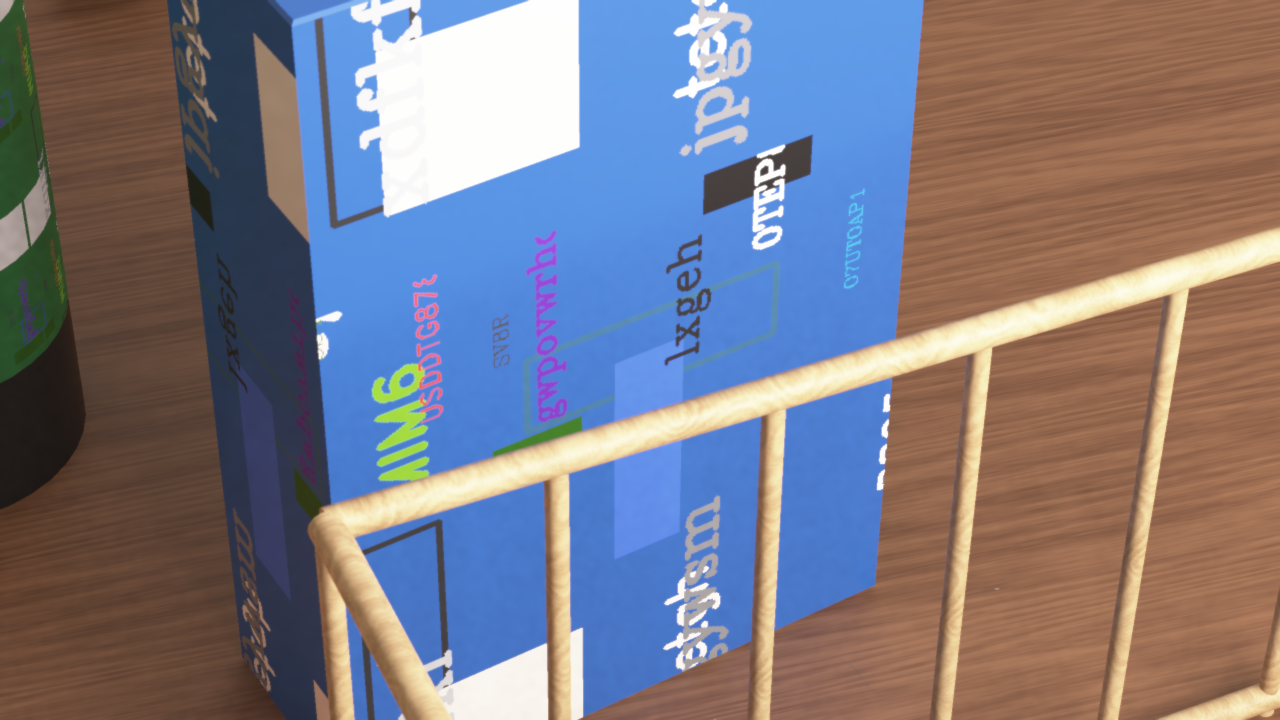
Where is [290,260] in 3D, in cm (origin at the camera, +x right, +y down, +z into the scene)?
(-6.9, -2.0, 58.8)

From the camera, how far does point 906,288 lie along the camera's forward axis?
2.734ft

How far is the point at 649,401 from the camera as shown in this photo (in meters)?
0.656

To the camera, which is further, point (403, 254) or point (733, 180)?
point (733, 180)

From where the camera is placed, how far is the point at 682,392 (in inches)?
25.98

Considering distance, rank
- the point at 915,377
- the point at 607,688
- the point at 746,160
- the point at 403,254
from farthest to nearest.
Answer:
the point at 915,377 → the point at 607,688 → the point at 746,160 → the point at 403,254

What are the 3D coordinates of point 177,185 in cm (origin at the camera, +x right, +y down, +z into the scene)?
(-13.5, -5.1, 86.7)

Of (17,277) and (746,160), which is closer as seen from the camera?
(746,160)

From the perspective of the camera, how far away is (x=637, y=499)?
0.673 metres

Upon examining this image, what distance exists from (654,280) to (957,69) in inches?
12.00

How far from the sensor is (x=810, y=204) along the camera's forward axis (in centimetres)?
64.7

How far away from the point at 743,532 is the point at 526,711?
0.217 feet

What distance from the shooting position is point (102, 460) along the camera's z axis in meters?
0.777

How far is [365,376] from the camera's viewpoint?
603 millimetres

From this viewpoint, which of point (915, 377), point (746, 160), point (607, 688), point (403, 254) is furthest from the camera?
point (915, 377)

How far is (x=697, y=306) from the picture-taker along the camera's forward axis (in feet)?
2.120

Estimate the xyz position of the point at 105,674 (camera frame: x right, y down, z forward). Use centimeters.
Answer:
(-12.9, 7.6, 71.9)

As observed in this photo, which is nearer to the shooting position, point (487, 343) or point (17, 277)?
point (487, 343)

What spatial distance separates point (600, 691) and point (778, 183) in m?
0.141

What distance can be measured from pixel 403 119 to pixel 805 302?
0.429 ft

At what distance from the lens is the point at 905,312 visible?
0.825 metres

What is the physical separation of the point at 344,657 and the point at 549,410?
0.313ft

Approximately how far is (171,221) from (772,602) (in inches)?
12.13
